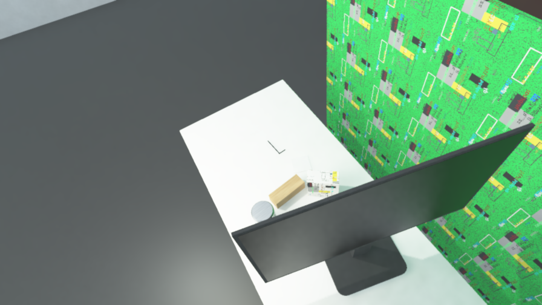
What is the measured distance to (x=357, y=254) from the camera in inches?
36.34

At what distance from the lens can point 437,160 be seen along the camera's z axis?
551mm

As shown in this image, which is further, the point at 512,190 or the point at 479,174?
the point at 512,190

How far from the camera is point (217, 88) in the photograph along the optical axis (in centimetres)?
243.4

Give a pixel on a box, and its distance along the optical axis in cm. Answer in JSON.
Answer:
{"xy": [322, 183], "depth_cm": 100.2}

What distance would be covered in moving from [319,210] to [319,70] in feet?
6.526

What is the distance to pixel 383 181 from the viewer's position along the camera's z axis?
54.7cm

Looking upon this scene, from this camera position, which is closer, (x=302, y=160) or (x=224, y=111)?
(x=302, y=160)

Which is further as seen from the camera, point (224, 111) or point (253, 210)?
point (224, 111)

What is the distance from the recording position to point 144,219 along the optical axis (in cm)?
185.6

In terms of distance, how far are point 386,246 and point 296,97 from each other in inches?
28.64

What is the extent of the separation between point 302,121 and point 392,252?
60.4cm

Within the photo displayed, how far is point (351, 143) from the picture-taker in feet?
5.693

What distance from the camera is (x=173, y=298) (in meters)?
1.569

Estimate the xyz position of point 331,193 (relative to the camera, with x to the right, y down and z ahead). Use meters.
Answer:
(0.206, 0.140, 1.051)

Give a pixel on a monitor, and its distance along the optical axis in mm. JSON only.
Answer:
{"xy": [372, 218], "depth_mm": 680}

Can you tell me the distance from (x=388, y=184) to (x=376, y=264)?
461 millimetres

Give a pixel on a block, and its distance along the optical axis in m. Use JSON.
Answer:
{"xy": [287, 191], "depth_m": 1.066}

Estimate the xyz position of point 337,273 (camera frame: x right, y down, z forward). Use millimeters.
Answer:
(200, 362, 918)

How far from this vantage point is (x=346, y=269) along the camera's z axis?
3.023ft
